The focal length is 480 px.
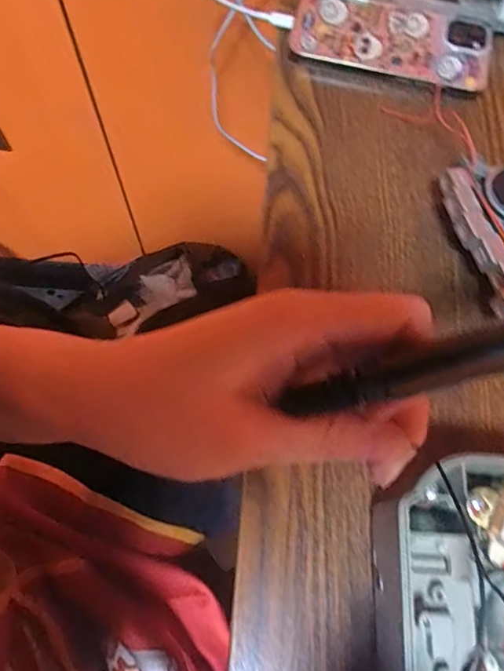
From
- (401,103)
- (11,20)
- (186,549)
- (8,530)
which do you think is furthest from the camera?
(11,20)

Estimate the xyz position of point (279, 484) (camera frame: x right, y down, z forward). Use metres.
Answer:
(0.014, 0.077, 0.251)

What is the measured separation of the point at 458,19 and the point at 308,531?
1.211 feet

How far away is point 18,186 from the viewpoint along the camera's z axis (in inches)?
34.96

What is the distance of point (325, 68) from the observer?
0.342 metres

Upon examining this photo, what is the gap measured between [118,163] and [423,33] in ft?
1.333

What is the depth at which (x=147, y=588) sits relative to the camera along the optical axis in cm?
39.1

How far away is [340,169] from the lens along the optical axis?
1.048 feet

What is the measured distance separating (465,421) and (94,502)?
11.02 inches

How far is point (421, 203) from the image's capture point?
1.024 feet

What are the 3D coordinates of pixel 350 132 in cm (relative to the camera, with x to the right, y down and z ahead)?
(6.7, -13.9, 32.8)

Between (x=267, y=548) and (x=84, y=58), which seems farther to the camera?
(x=84, y=58)

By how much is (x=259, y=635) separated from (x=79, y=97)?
757 millimetres

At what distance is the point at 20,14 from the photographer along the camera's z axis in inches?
21.14

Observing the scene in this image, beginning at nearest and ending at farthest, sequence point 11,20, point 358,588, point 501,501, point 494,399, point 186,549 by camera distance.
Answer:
point 501,501
point 358,588
point 494,399
point 186,549
point 11,20

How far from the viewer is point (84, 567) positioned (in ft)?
1.220

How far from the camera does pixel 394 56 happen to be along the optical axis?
338 mm

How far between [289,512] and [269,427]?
0.404ft

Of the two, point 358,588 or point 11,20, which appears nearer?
point 358,588

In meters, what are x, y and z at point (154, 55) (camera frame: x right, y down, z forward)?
(-0.101, -0.291, 0.500)

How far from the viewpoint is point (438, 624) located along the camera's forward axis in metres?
0.195

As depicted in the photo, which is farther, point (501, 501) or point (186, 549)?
point (186, 549)
